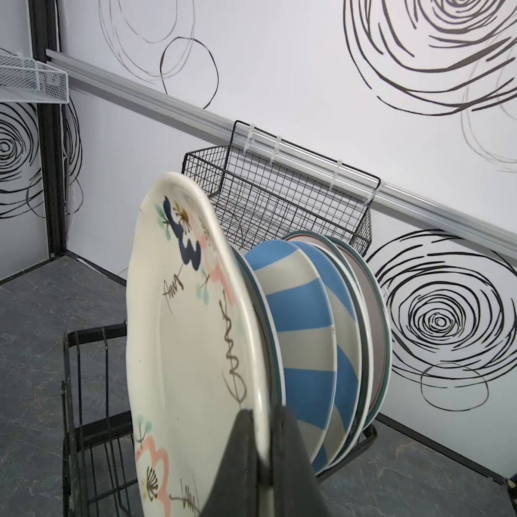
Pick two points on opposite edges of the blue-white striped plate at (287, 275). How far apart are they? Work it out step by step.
Actual span: about 14.7 cm
Opposite edges: (275, 240), (328, 424)
Apparent span = sqrt((328 - 275)^2 + (424 - 240)^2) = 191 px
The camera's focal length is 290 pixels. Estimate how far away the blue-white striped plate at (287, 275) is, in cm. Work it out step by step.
Distance = focal length * actual span / apparent span = 290 * 14.7 / 191 = 22.3 cm
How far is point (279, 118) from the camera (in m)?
0.505
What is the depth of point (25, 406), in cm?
44.7
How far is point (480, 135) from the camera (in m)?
0.424
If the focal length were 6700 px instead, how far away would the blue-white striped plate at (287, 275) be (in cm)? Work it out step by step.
Distance = focal length * actual span / apparent span = 6700 * 14.7 / 191 = 515.7 cm
